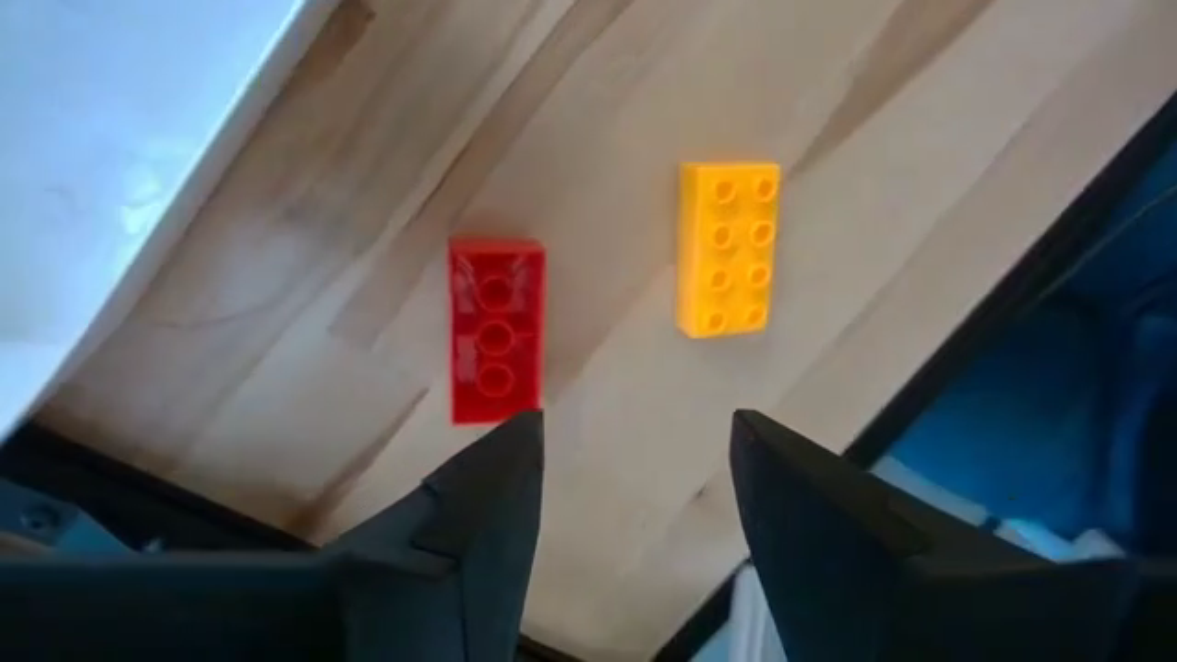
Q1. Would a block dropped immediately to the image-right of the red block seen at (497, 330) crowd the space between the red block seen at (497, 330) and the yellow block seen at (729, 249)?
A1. yes

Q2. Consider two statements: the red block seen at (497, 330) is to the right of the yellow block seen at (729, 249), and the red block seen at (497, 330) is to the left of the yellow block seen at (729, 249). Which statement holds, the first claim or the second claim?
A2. the second claim

